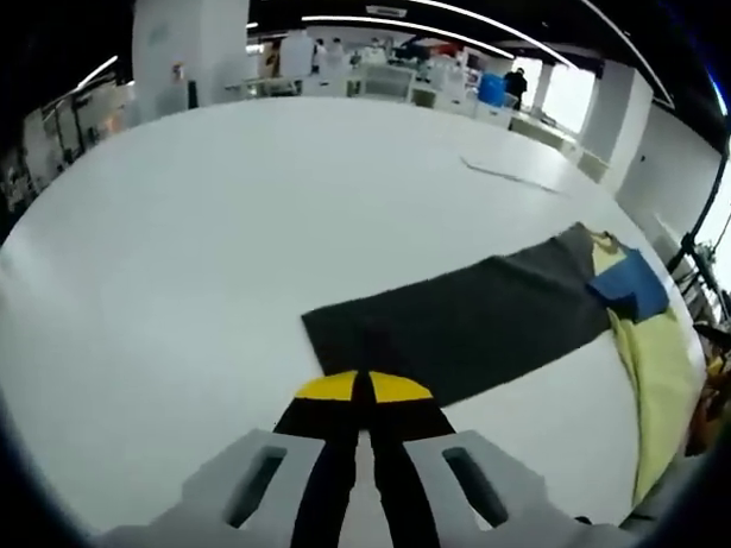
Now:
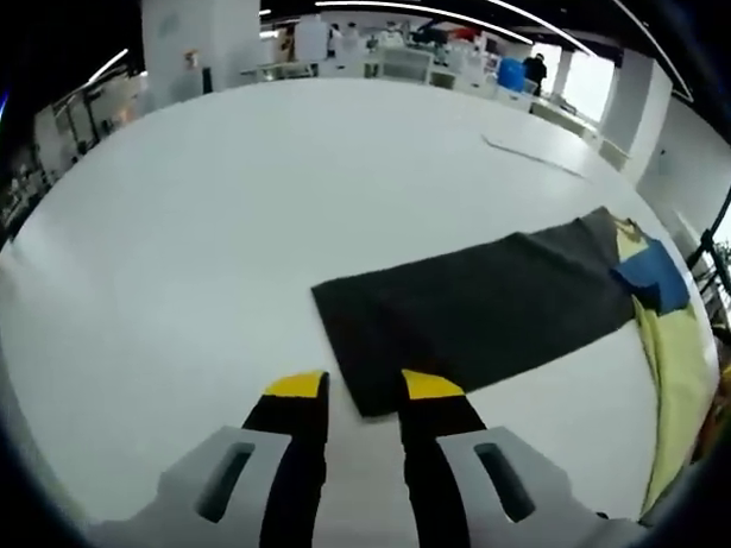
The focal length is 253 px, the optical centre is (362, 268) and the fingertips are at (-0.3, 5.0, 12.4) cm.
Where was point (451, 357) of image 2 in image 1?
[430, 375]
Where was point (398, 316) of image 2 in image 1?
[382, 340]
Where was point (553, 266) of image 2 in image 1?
[529, 286]
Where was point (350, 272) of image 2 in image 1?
[335, 300]
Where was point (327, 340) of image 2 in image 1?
[318, 364]
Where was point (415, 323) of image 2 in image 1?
[398, 346]
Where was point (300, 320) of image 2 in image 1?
[290, 344]
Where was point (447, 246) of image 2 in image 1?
[427, 272]
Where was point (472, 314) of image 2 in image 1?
[451, 335]
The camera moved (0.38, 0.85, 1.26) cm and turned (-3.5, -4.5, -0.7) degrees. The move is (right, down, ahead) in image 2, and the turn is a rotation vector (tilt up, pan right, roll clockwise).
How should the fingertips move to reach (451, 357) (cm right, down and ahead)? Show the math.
Match in image 1: (430, 375)
Lens distortion: small
Corrected for the turn = (430, 375) rotated by (3.5, 4.5, 0.7) degrees = (449, 360)
Shift in y = 360 - 357 = 3 px, too small to triangulate
Estimated depth ≈ 13.6 cm
Right of the camera ≈ 5.2 cm
Down from the camera ≈ 5.3 cm
From the fingertips = (right, down, depth) - fingertips = (5.2, 5.3, 13.6) - (-0.3, 5.0, 12.4) = (5.5, 0.3, 1.2) cm
Between the fingers? no
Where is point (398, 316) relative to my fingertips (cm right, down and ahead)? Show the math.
Match in image 1: (382, 340)
Lens distortion: small
Corrected for the turn = (382, 340) rotated by (3.5, 4.5, 0.7) degrees = (401, 324)
Shift in y = 324 - 316 = 8 px, too small to triangulate
Estimated depth ≈ 15.3 cm
Right of the camera ≈ 2.3 cm
Down from the camera ≈ 3.0 cm
From the fingertips = (right, down, depth) - fingertips = (2.3, 3.0, 15.3) - (-0.3, 5.0, 12.4) = (2.6, -2.0, 2.9) cm
Between the fingers? no
